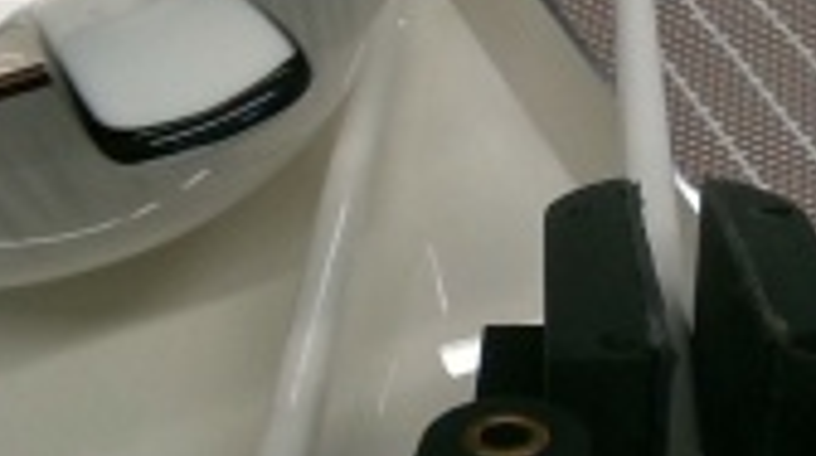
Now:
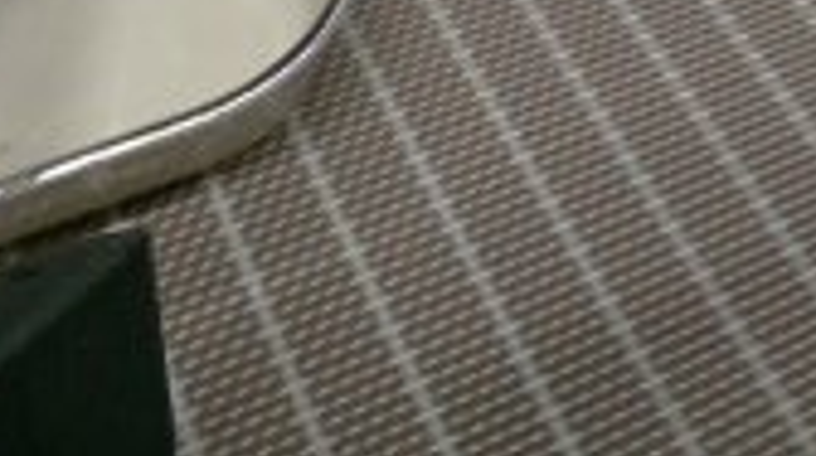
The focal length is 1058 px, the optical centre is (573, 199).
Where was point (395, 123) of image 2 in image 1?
hidden
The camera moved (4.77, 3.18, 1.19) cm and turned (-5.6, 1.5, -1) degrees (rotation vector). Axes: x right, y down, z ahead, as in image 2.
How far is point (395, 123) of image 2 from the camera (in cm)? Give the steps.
Same point in image 1: hidden, so can't triangulate
Depth by eye ≈ 14.4 cm
